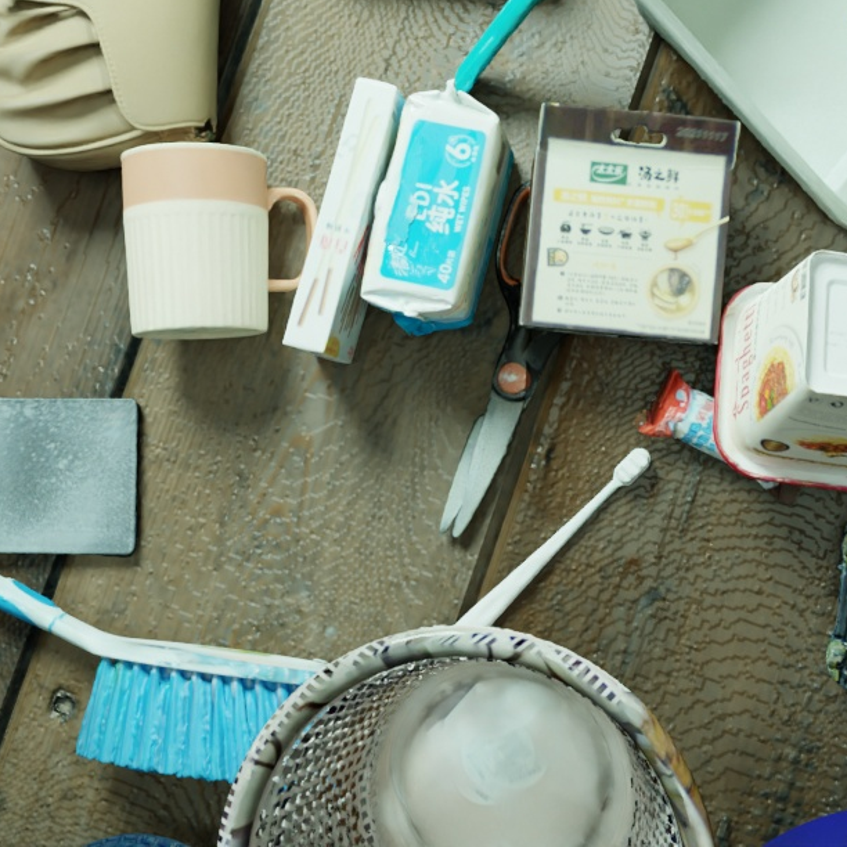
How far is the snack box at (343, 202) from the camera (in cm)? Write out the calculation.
Opposite edges: (388, 82), (316, 355)
Real size ≈ 16.4 cm
Size in the image = √((388 − 316)² + (355 − 82)²) = 282 px
Focal length ≈ 1270 px
Depth = focal length × real size ÷ size in the image = 1270 × 16.4 ÷ 282 = 73.9 cm
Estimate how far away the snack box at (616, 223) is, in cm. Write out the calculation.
Opposite edges: (645, 111), (622, 336)
Real size ≈ 12.9 cm
Size in the image = √((645 − 622)² + (336 − 111)²) = 226 px
Depth = focal length × real size ÷ size in the image = 1270 × 12.9 ÷ 226 = 72.5 cm
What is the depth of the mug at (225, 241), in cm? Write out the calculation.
Opposite edges: (217, 143), (217, 338)
Real size ≈ 11.6 cm
Size in the image = 338 − 143 = 195 px
Depth = focal length × real size ÷ size in the image = 1270 × 11.6 ÷ 195 = 75.5 cm
